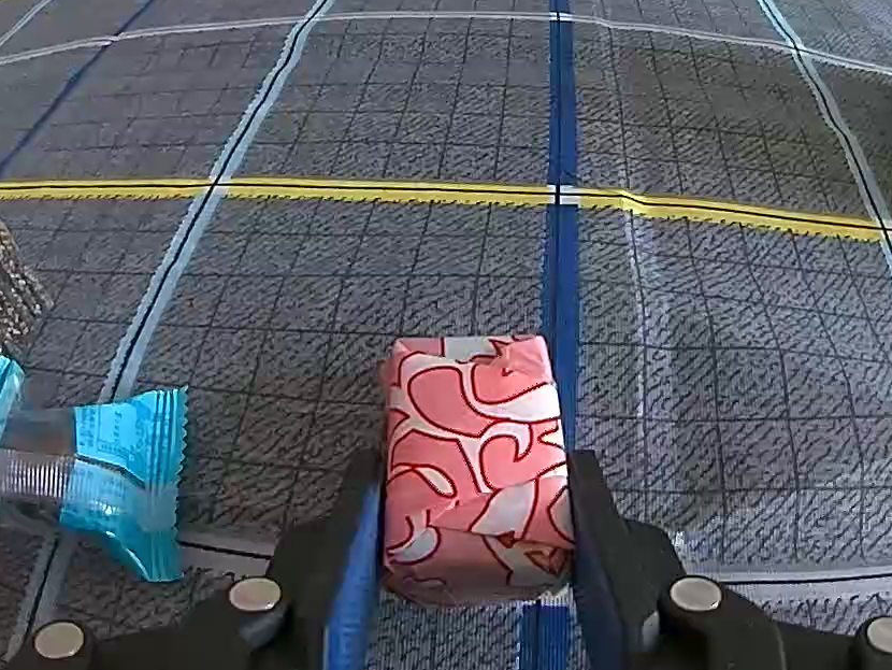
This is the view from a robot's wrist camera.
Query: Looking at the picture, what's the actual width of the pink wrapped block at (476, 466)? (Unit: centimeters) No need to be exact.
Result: Close to 3 cm.
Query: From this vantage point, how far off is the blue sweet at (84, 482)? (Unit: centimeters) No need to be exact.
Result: It's roughly 11 cm from the lens.
